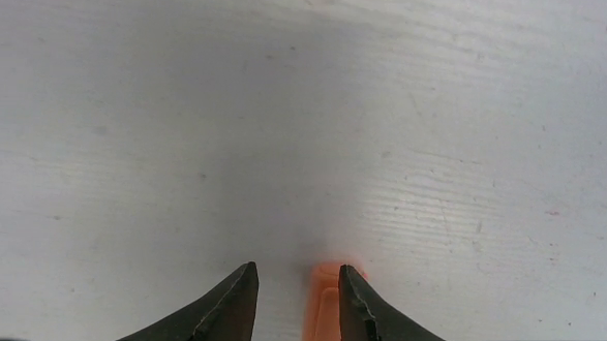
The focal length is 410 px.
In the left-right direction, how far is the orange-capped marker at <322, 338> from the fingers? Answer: right: 0.4 in
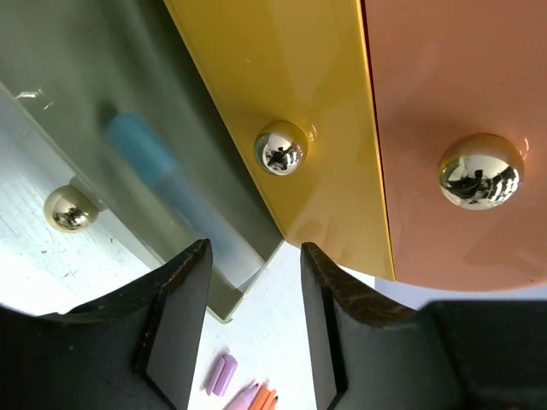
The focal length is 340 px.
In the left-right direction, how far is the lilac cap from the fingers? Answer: left: 1.7 in
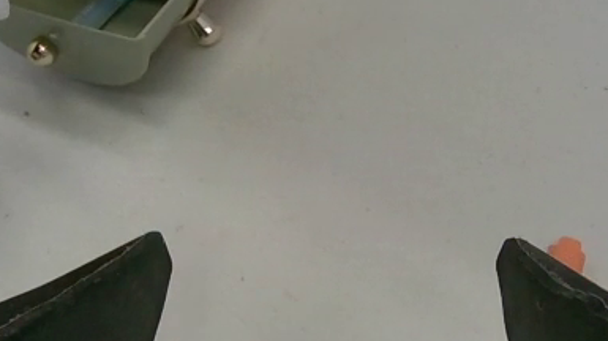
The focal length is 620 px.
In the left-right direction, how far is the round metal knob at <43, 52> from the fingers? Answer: left: 9.6 in
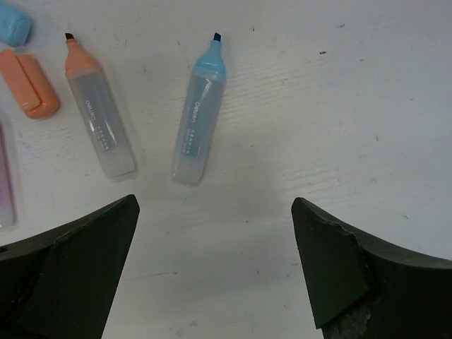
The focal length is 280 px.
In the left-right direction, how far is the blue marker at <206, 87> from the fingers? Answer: left: 0.3 in
